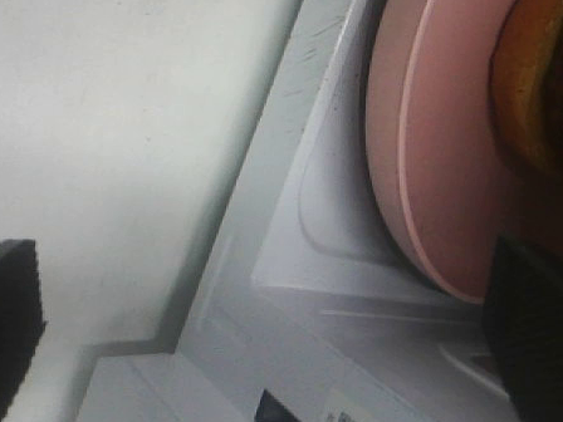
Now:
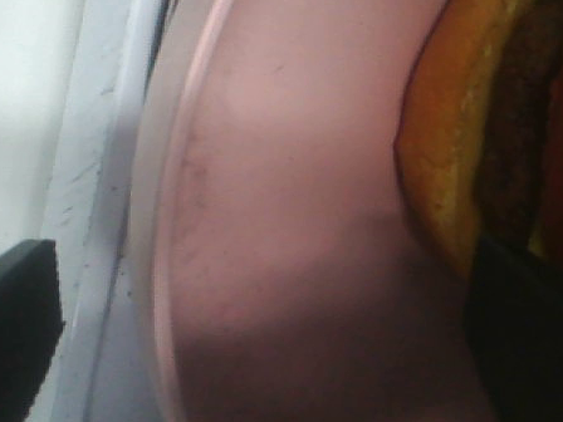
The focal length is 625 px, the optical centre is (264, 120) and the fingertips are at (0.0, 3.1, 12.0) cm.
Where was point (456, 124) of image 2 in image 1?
[540, 40]
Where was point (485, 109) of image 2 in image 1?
[557, 34]
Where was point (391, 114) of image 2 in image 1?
[492, 38]
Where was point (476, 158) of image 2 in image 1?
[548, 63]
